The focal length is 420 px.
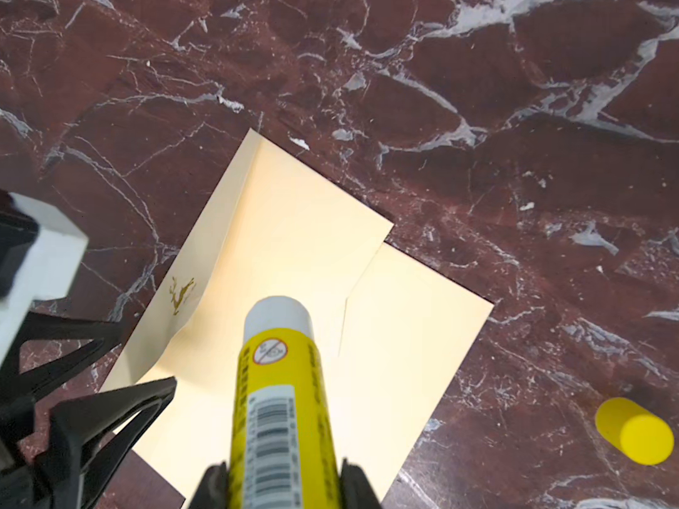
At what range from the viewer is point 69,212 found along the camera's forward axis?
0.915 ft

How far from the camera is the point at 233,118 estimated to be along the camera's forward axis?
10.76 inches

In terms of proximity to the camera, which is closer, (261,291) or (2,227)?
(2,227)

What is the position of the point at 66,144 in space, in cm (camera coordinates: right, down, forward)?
(-19.7, -7.4, 27.7)

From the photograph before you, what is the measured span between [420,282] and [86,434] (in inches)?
7.75

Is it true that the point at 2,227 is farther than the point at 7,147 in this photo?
No

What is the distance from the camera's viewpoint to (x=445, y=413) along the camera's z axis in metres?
0.278

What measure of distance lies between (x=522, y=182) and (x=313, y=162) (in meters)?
0.127

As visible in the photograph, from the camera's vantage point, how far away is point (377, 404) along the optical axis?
0.909 ft

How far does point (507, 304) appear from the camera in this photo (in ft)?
0.898

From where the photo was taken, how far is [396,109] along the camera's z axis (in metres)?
0.270

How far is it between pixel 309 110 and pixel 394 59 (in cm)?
6.0

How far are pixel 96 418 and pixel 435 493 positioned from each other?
0.688ft

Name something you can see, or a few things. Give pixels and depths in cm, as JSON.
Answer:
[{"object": "cream paper envelope", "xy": [275, 241], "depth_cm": 27.5}, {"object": "small yellow plastic cap", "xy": [634, 430], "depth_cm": 25.1}]

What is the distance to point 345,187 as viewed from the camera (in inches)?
10.76

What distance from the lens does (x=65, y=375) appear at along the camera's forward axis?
22.8cm

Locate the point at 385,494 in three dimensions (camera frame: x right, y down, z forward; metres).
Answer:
(0.027, 0.144, 0.281)
